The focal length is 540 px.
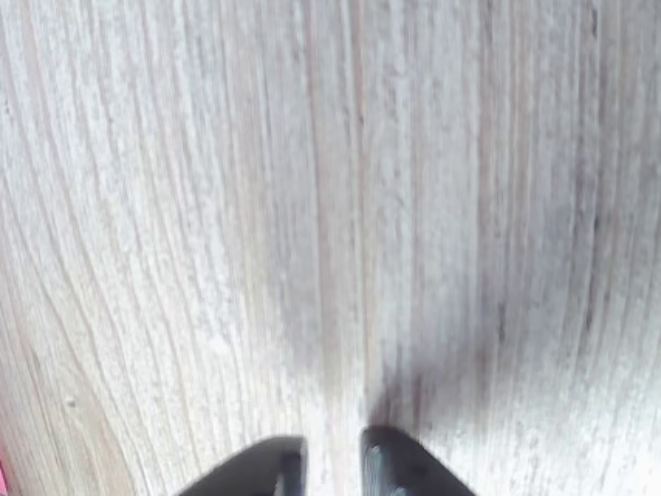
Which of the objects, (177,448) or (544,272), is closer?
(544,272)

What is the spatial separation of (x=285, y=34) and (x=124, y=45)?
0.124 ft

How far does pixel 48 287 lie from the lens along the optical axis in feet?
0.48

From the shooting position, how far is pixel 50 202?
13.6 cm

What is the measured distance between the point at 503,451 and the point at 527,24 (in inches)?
3.26

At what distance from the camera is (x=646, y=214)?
0.09m

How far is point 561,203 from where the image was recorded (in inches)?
3.83

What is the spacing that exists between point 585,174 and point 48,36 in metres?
0.12

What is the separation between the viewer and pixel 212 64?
11.1 cm

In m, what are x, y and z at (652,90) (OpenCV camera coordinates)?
(0.050, -0.024, 0.089)

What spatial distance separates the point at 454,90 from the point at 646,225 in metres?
0.04

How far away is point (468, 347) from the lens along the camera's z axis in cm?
11.1

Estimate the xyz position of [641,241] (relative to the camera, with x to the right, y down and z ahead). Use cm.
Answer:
(5.2, -0.1, 9.5)

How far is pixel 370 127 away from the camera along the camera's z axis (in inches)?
4.09

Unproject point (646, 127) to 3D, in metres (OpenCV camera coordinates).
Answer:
(0.050, -0.019, 0.090)

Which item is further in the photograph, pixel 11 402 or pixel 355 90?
pixel 11 402

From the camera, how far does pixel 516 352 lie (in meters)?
0.11

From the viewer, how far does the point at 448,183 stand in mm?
102

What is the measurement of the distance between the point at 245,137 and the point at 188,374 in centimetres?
6.5

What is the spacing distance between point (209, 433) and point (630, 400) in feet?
0.33
